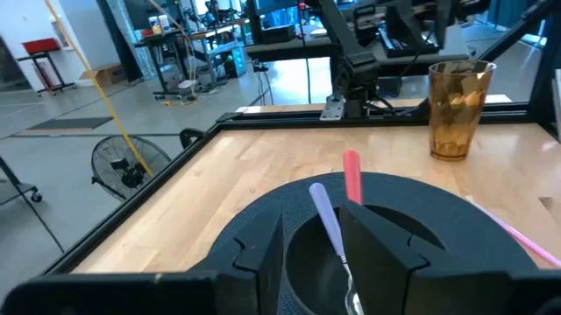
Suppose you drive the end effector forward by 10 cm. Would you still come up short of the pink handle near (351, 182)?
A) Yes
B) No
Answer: A
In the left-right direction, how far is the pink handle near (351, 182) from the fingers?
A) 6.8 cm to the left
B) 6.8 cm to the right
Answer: B
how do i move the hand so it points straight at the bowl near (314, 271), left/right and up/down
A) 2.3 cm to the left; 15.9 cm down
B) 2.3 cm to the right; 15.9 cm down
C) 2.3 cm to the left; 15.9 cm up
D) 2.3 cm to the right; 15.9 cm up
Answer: B
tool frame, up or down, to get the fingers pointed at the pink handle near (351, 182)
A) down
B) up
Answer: A
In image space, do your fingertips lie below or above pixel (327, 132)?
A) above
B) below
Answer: B
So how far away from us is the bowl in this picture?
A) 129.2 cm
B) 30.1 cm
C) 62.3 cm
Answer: B
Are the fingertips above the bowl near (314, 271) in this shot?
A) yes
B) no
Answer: A
